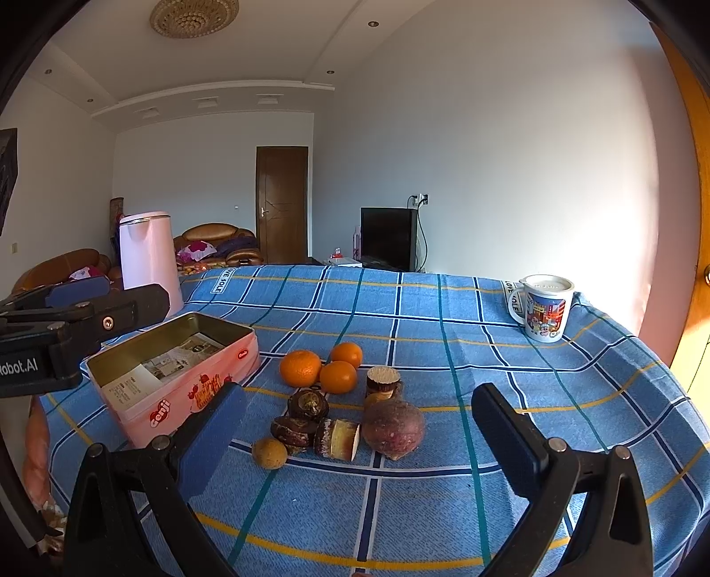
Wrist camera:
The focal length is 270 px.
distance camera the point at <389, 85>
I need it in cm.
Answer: The point at <389, 85> sits about 181.0cm away.
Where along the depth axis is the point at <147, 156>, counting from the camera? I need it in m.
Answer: The depth is 2.842m.
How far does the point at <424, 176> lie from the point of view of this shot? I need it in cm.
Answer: Roughly 169.6cm from the viewpoint.
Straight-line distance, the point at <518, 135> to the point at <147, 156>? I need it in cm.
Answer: ~476.7cm
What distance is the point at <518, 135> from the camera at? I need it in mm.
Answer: It's 953mm away.
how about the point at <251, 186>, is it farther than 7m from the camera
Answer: No
